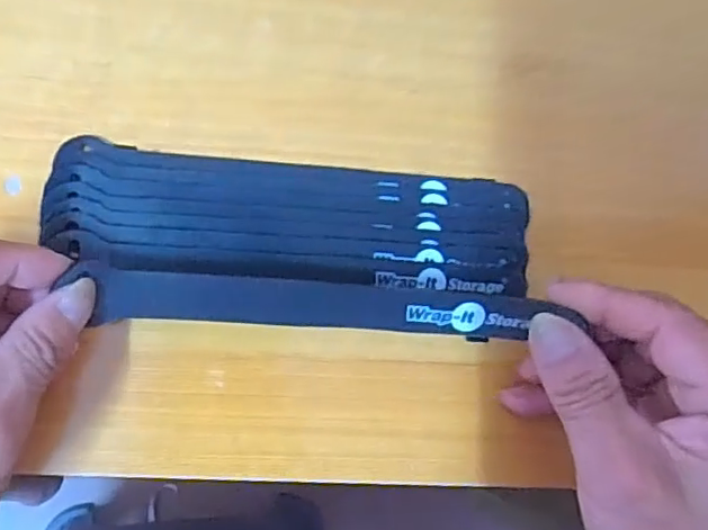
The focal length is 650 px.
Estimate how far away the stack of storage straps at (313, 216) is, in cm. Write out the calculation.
Edge pixels: (42, 195), (526, 247)
Real span ≈ 20.4 cm
Apparent span = √((526 - 42)² + (247 - 195)²) = 487 px
Depth = focal length · real span / apparent span = 650 · 20.4 / 487 = 27.2 cm
